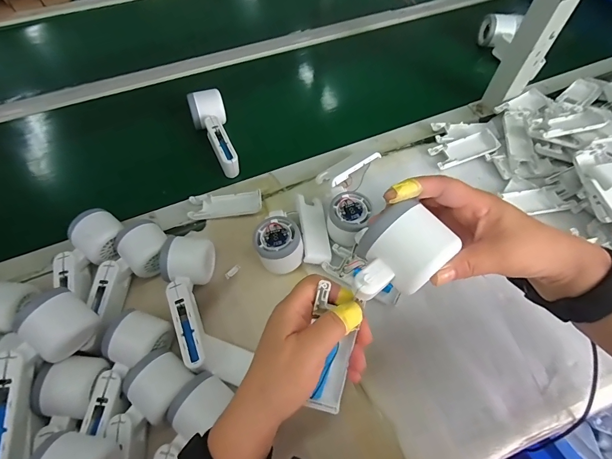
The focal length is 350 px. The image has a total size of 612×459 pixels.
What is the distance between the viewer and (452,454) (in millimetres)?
361

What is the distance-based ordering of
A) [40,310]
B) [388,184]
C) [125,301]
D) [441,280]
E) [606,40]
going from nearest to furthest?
[441,280]
[40,310]
[125,301]
[388,184]
[606,40]

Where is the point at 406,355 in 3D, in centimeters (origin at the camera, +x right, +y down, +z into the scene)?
(11.5, 14.4, 40.6)

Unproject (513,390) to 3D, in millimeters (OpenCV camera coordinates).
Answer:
(227, 177, 394)

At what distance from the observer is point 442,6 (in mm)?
792

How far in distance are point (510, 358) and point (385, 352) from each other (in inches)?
5.68

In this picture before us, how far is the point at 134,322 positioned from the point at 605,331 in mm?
436

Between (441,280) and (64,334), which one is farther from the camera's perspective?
(64,334)

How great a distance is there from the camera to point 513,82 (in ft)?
1.949

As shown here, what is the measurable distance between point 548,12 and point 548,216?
0.280m

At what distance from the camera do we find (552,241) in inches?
10.70

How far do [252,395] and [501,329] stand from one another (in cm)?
33.5

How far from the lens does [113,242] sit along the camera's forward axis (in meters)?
0.428

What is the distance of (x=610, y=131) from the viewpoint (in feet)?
1.739

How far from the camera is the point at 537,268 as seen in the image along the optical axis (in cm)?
26.5

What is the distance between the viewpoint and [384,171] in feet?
1.789

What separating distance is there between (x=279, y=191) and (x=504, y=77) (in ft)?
1.388

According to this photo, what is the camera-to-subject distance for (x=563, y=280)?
281 millimetres

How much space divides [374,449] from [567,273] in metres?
0.246

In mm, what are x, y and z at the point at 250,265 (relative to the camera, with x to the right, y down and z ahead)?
(-76, 48, 470)

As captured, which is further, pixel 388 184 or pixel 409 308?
pixel 388 184

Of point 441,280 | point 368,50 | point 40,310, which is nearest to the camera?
point 441,280

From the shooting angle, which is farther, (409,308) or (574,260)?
(409,308)
